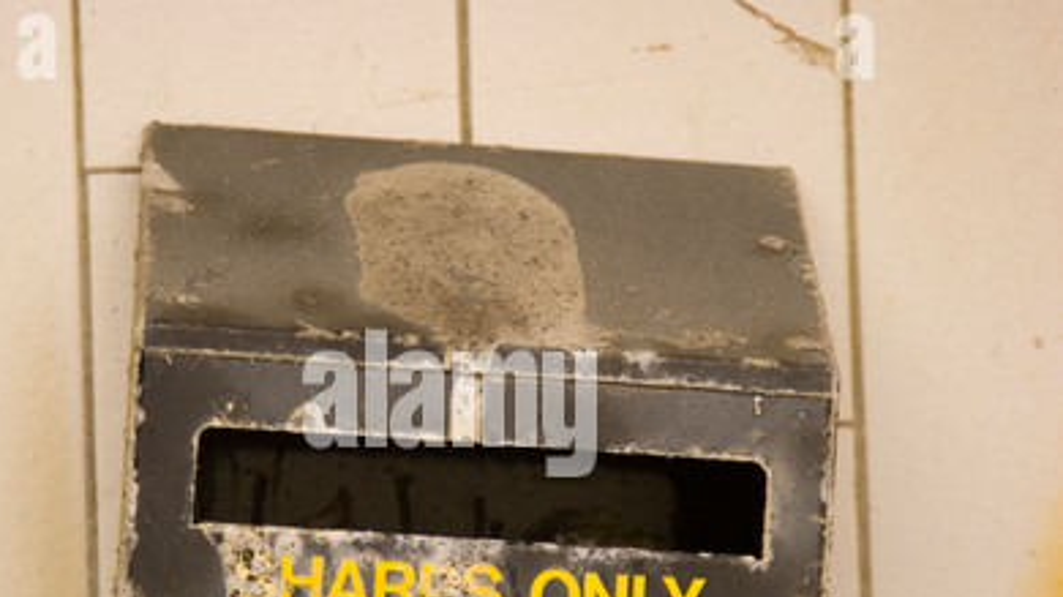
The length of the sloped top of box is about 9.5 inches.
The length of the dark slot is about 8.2 inches.
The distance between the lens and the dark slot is 33.8 inches.
